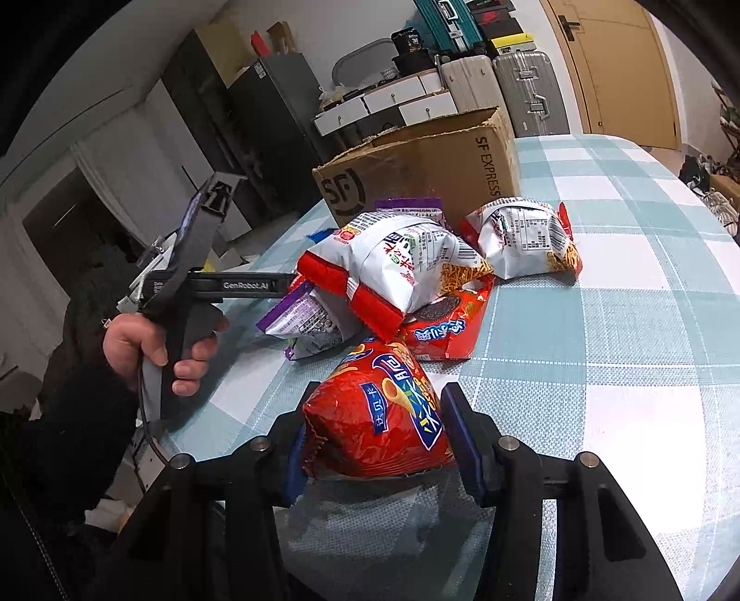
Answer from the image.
Operator: I need to know if the spot at (x=311, y=341) is closer than 30 centimeters to the camera.
(1) Yes
(2) No
Robot: 1
Operator: I need to know if the spot at (x=383, y=494) is closer than 30 centimeters to the camera.
(1) Yes
(2) No
Robot: 1
Operator: I need to know if the spot at (x=317, y=456) is closer than 20 centimeters to the camera.
(1) Yes
(2) No
Robot: 1
Operator: I need to know if the spot at (x=243, y=315) is closer than 20 centimeters to the camera.
(1) Yes
(2) No
Robot: 2
Operator: I need to know if the spot at (x=429, y=327) is closer than 31 centimeters to the camera.
(1) No
(2) Yes
Robot: 2
Operator: I need to know if the spot at (x=557, y=368) is closer than 33 centimeters to the camera.
(1) Yes
(2) No
Robot: 1
Operator: For this image, is the spot at (x=243, y=301) less than 20 centimeters away from the camera?
(1) Yes
(2) No
Robot: 2
